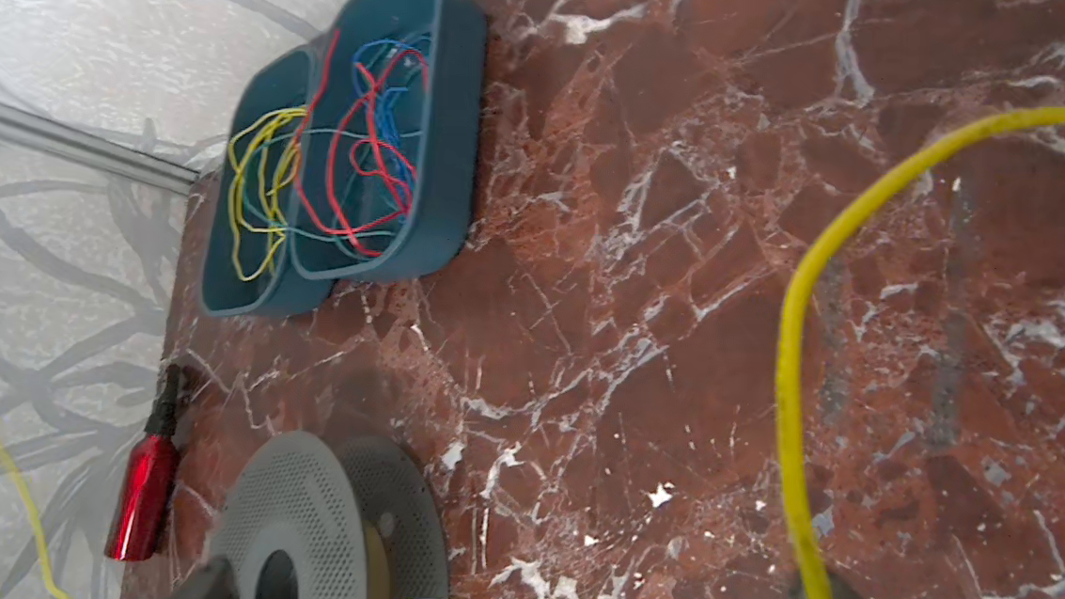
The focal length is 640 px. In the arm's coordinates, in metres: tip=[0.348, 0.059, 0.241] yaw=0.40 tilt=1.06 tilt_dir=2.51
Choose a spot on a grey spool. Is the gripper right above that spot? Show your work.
Grey spool: at (306, 591)
Where the gripper would land: (893, 524)
Error right in the picture ~ -0.322 m
Error up in the picture ~ -0.041 m
Picture right, in the arm's axes = (cos(yaw), sin(yaw)) = (cos(0.40), sin(0.40)) = (0.921, 0.389)
Picture up, in the arm's axes = (-sin(yaw), cos(yaw)) = (-0.389, 0.921)
Move = error right * picture right + error up * picture up = -0.322 * (0.921, 0.389) + (-0.041) * (-0.389, 0.921) = (-0.281, -0.163) m
New position = tip + move = (0.348, 0.059) + (-0.281, -0.163) = (0.067, -0.104) m
Length of the move = sqrt((-0.281)**2 + (-0.163)**2) = 0.325 m
Lined up (within 0.02 m)? 0.325 >= 0.02, so no
